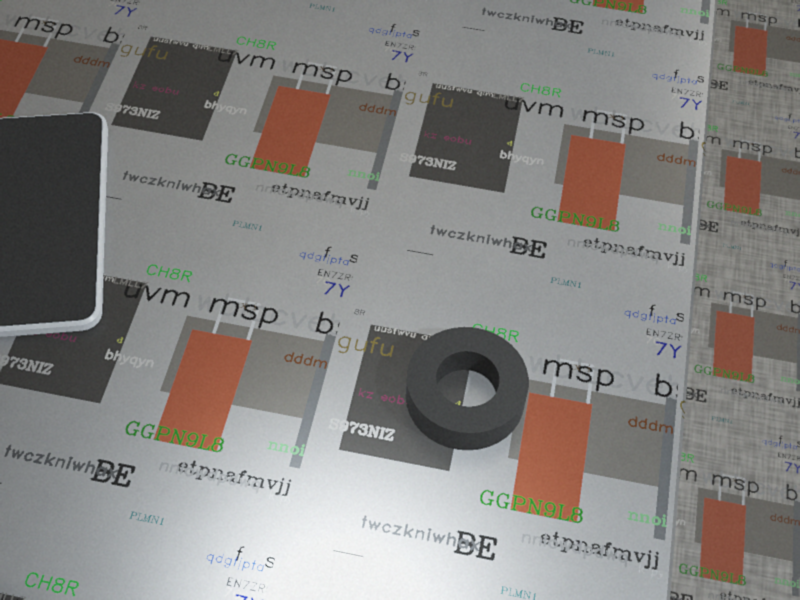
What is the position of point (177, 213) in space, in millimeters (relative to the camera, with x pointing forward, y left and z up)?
(684, 126, 49)

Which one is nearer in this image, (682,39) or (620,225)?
(620,225)

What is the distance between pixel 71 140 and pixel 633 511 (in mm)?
379

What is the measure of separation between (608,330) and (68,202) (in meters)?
0.307

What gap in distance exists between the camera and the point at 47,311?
2.084 feet

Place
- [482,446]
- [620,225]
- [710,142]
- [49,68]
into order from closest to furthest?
[482,446], [620,225], [49,68], [710,142]

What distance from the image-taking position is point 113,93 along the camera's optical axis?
2.405 ft

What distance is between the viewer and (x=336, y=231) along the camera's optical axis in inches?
26.75

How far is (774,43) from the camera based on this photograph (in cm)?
190.7

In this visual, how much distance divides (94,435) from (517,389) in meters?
0.213

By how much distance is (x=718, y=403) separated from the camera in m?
1.543

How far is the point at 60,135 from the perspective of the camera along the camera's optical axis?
0.703m

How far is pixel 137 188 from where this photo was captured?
0.693 m

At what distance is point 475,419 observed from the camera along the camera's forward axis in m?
0.594

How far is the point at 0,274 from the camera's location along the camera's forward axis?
0.647 m

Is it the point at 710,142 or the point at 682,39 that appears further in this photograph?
the point at 710,142

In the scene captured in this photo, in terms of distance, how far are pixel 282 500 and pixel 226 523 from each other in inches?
1.14

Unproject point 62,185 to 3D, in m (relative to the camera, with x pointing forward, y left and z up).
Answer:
(0.682, 0.190, 0.065)

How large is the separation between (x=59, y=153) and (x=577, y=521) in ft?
1.174

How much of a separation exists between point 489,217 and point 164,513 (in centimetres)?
24.6

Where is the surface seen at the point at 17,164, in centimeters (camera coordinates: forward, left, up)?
(69.0, 21.8, 7.7)

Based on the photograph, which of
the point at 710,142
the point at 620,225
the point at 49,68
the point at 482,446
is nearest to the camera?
the point at 482,446
